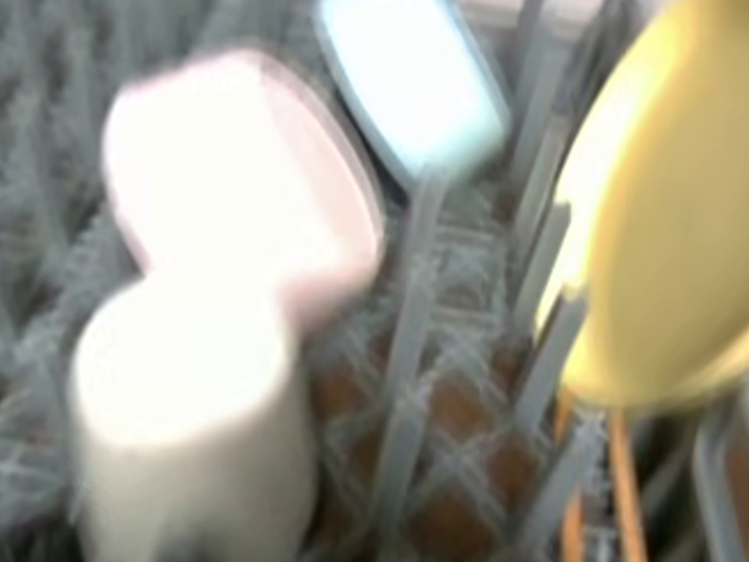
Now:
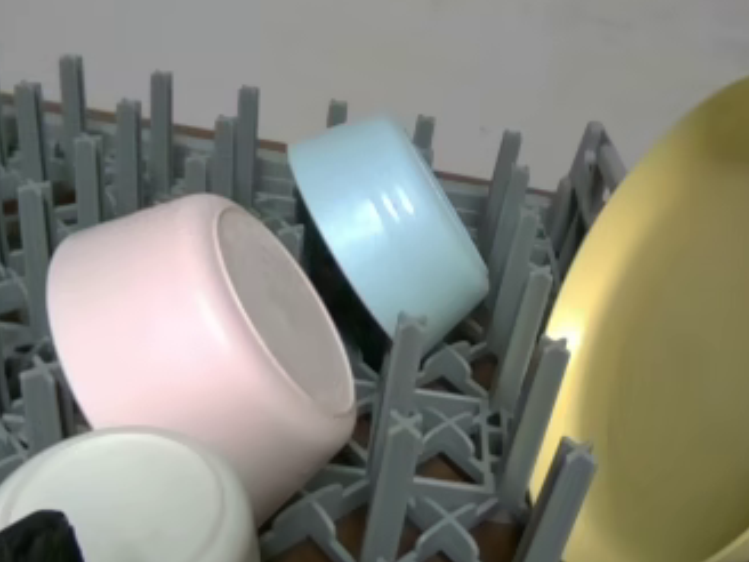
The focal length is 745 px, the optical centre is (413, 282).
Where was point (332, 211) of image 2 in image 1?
[362, 63]
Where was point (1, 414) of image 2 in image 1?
[71, 246]
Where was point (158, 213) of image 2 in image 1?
[208, 76]
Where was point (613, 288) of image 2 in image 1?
[627, 139]
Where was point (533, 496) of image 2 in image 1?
[536, 330]
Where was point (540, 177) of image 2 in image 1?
[571, 3]
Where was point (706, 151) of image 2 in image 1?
[727, 8]
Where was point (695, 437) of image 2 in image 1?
[683, 283]
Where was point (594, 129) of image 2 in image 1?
out of view
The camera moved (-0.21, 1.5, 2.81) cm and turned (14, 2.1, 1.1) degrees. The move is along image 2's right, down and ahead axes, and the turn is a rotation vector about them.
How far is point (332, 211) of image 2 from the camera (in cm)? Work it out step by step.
Same point in image 1: (362, 63)
Lens distortion: small
Without the rotation = (362, 63) rotated by (-14, -2.1, -1.1) degrees = (335, 252)
Disparity in y = 252 - 211 = 41 px
Pixels from centre = 252 - 282 = -30 px
Depth = (focal length · move down - pixels from centre · move ahead) / disparity = (745 · 1.5 - (-30) · 2.81) / 41 = (1117.5 - (-84.3)) / 41 = 1201.8 / 41 = 29.3 cm
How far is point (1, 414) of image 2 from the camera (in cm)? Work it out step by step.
Same point in image 1: (71, 246)
Lens distortion: small
Without the rotation = (71, 246) rotated by (-14, -2.1, -1.1) degrees = (31, 438)
Disparity in x = 31 - 1 = 30 px
Pixels from centre = 31 - 413 = -382 px
Depth = (focal length · move right - pixels from centre · move ahead) / disparity = (745 · (-0.21) - (-382) · 2.81) / 30 = (-156.45 - (-1073.42)) / 30 = 916.97 / 30 = 30.6 cm
